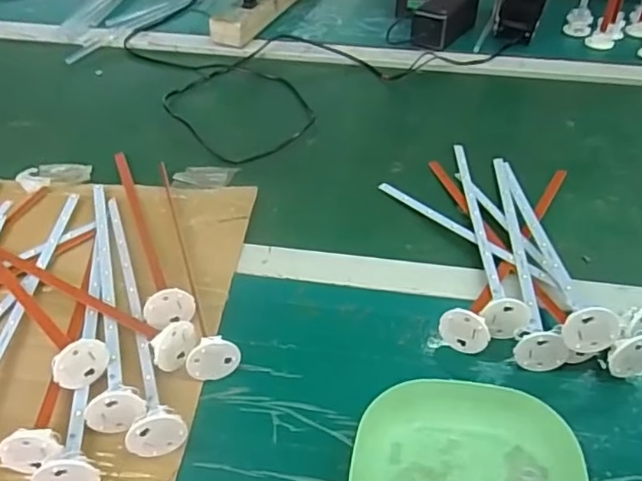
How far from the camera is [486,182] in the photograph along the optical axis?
634 mm

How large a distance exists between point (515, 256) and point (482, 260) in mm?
30

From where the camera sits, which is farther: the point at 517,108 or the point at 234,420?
the point at 517,108

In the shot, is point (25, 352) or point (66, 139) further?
point (66, 139)

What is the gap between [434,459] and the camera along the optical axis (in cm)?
38.5

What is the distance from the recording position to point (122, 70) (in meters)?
0.85

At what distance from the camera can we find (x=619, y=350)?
409mm

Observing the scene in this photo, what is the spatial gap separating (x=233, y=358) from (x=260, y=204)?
0.694 feet

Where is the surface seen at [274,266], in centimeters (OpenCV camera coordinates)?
(-4.1, 2.4, 53.3)

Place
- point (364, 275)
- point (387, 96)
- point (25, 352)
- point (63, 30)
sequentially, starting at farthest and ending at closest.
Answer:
point (63, 30), point (387, 96), point (364, 275), point (25, 352)

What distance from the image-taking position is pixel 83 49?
90.6cm

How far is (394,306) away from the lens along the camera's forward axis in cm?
49.0

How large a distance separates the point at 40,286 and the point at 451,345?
34.7 cm

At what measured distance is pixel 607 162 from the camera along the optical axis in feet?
2.16

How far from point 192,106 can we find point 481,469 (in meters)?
0.56

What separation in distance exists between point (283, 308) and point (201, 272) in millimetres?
82

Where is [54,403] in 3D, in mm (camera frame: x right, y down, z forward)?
(-187, 115, 415)

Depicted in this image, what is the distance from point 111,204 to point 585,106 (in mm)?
571

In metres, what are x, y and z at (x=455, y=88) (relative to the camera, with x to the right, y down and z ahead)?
(0.178, -0.200, 0.787)

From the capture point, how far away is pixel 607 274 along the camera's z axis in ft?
1.72

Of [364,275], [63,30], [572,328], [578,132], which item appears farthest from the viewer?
[63,30]

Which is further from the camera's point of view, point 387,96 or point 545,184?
point 387,96

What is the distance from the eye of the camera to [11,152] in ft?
2.32
